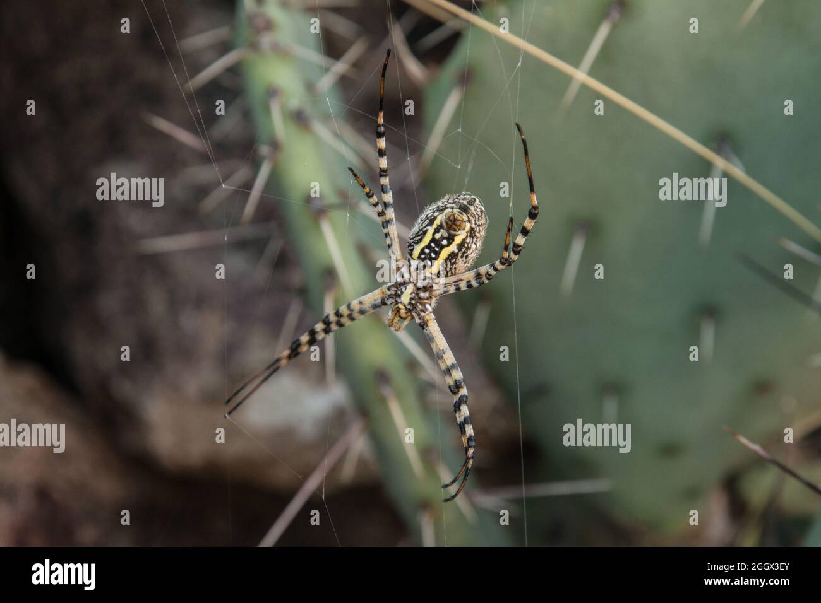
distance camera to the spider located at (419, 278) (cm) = 15.3
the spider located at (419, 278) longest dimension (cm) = 6.7
